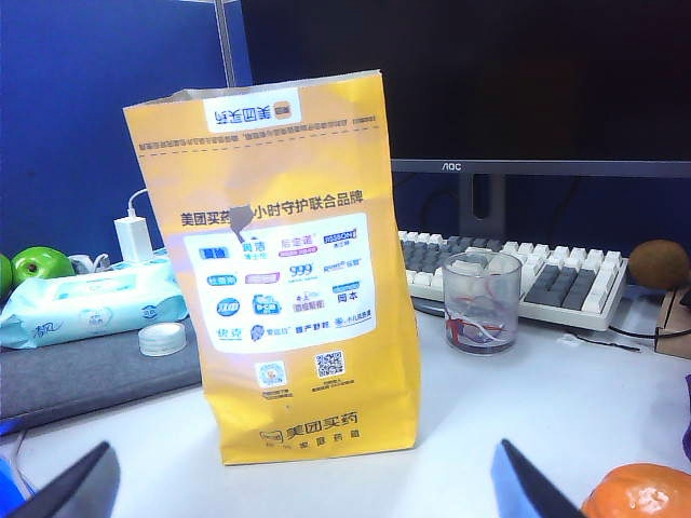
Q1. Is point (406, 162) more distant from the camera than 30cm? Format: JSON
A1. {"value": true}

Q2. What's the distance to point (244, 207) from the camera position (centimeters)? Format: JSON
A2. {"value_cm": 29.9}

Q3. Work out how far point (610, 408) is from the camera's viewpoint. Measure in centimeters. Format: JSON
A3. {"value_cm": 41.4}

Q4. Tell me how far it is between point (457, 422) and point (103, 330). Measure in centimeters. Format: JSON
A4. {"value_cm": 40.9}

